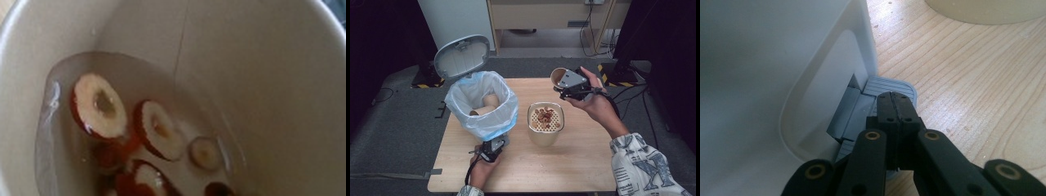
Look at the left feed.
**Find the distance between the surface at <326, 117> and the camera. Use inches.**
3.3 in

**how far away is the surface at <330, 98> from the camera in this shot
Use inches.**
3.3 in

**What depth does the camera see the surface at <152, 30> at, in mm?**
115 mm

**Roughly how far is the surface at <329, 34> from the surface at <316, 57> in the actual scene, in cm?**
0.6 cm

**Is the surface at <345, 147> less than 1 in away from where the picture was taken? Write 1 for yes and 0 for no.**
0

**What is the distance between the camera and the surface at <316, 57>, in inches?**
3.4 in

